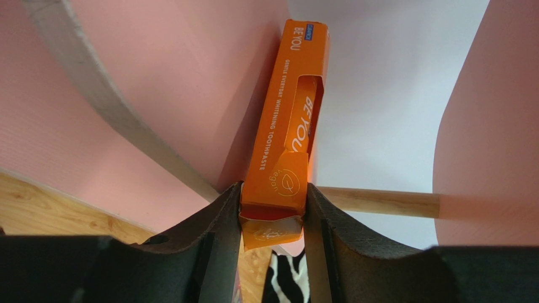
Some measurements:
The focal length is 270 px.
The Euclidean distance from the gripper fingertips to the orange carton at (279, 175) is 0.021 meters.
